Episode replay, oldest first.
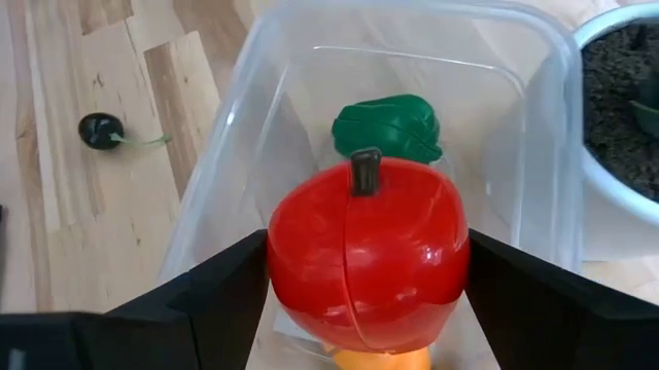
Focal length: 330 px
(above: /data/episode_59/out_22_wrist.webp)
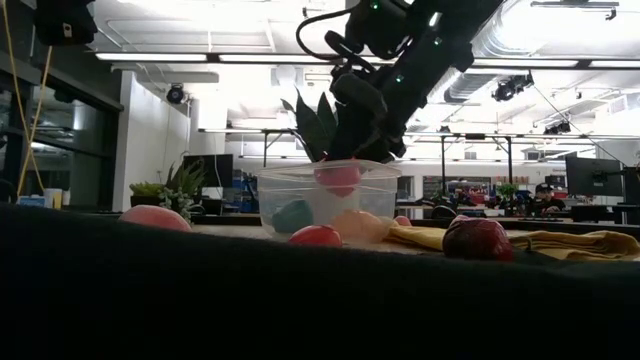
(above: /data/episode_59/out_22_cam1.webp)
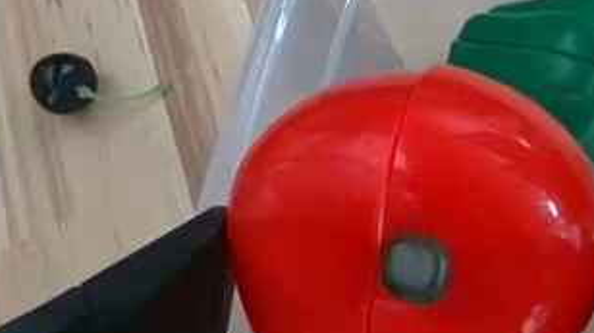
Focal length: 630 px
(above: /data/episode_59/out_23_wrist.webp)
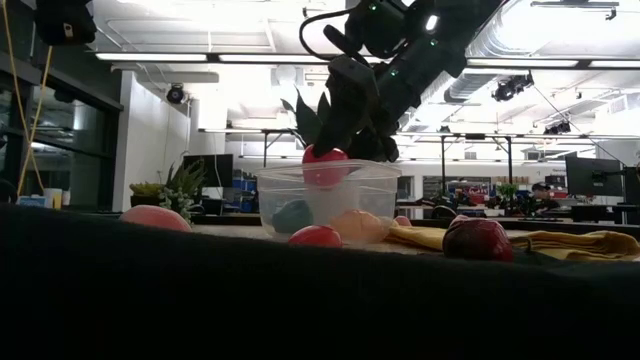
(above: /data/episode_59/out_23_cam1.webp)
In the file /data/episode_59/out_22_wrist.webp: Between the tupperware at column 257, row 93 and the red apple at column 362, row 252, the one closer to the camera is the red apple.
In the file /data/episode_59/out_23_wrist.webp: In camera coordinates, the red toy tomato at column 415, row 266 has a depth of 80 millimeters.
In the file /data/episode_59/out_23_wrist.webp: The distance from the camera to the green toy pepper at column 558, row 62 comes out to 150 millimeters.
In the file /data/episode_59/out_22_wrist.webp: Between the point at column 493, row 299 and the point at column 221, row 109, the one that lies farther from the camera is the point at column 221, row 109.
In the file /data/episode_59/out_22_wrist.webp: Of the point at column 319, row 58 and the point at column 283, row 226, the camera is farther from the point at column 319, row 58.
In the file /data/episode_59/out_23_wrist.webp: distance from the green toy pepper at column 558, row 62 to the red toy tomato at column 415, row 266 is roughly 94 millimeters
